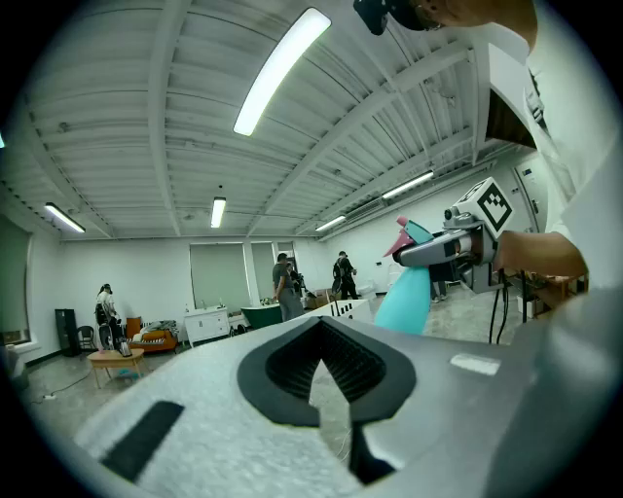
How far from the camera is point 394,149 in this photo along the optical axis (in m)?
2.07

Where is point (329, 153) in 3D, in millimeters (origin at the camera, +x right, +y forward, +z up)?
(211, 2036, 1447)

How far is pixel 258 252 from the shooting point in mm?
4526

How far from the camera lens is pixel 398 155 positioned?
2.23 m

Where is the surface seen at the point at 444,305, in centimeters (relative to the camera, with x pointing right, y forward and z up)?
(254.5, 224.6, -117.3)

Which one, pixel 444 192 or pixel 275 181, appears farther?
pixel 444 192

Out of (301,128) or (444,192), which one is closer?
(301,128)

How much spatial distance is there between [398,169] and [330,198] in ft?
5.58

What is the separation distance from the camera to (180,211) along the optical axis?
92.51 inches

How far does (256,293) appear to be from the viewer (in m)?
4.15

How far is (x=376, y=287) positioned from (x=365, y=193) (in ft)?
10.29

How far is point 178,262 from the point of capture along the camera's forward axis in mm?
2985

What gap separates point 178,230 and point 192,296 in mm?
1701

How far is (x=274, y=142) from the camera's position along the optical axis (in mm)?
1639

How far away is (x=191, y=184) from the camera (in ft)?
6.02

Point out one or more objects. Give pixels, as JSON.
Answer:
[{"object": "bottle", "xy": [404, 297]}]

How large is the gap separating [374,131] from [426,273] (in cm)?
235.1

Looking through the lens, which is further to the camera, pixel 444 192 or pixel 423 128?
pixel 444 192
